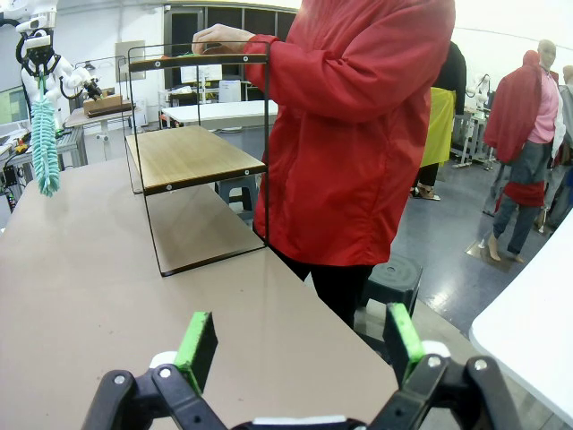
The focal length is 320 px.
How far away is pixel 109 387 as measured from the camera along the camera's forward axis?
8.3 cm

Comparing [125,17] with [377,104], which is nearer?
[377,104]

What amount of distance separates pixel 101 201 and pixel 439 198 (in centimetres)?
303.7

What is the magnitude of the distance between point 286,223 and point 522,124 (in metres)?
1.89

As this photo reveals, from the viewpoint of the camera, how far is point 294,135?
626 millimetres

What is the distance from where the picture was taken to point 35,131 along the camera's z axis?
2.065 feet

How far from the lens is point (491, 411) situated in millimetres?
67

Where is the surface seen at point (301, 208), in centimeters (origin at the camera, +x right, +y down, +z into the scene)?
(2.7, -3.0, 61.6)

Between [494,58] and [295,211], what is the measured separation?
6.22 metres

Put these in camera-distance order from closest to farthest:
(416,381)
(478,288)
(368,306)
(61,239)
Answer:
(416,381) < (61,239) < (368,306) < (478,288)

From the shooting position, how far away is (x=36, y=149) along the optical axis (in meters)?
0.62

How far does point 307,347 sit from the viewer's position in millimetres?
403

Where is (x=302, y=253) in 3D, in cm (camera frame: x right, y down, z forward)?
(3.1, 6.2, 66.4)

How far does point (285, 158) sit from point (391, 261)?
2.904ft

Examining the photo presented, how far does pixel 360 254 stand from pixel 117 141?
12.729 ft

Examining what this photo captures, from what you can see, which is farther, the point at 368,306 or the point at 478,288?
the point at 478,288

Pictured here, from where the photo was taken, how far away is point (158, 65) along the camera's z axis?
1.208 feet

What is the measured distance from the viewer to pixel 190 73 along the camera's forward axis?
4.91 metres

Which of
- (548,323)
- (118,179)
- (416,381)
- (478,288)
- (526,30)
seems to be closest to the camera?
(416,381)

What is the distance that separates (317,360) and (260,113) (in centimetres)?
188.9

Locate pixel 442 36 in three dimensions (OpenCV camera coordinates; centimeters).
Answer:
(25.7, -31.1, 42.4)

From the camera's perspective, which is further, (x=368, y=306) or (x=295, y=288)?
(x=368, y=306)

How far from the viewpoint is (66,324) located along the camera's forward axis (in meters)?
0.39
